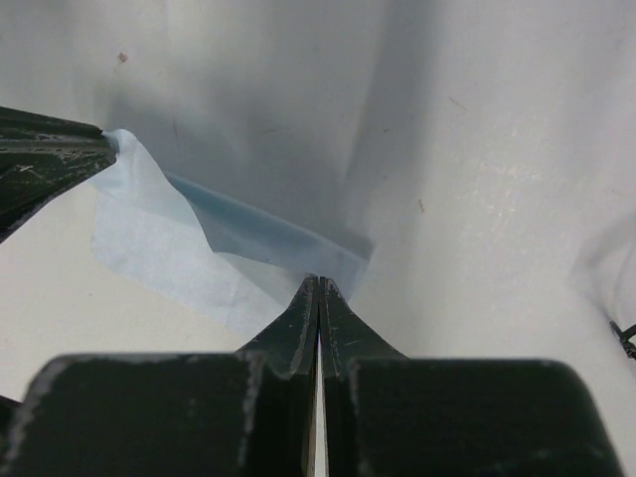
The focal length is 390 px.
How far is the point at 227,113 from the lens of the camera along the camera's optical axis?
0.550 feet

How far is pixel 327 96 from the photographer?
0.155 metres

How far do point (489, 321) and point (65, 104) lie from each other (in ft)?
0.727

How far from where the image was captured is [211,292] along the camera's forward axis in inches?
7.98

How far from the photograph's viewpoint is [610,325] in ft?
0.514

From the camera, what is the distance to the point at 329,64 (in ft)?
0.494

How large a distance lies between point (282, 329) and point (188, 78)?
12.5 cm

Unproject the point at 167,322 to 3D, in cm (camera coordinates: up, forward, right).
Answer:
(-4.9, 21.9, -8.6)

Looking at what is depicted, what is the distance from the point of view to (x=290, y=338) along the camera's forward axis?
87mm

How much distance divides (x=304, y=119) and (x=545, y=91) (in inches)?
3.50

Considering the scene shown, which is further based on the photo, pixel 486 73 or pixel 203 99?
pixel 203 99

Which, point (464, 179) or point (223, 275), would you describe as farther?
point (223, 275)

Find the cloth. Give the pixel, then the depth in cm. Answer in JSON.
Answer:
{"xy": [160, 239], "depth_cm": 19.9}

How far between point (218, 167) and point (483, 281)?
127 mm

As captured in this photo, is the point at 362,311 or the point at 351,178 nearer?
the point at 351,178

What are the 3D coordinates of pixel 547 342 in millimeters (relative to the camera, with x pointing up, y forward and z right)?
(-46, 166, 99)

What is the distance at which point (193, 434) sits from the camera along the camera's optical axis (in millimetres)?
30

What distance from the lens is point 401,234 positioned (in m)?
0.166
